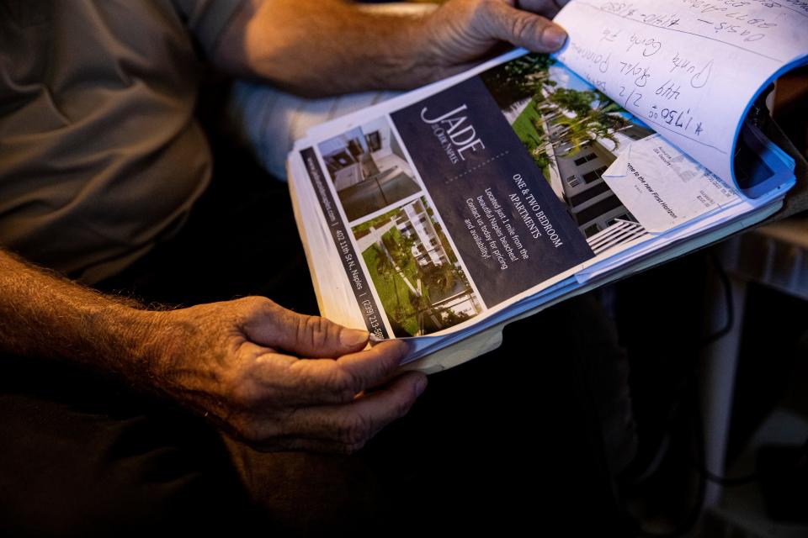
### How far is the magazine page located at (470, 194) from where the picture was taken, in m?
0.420

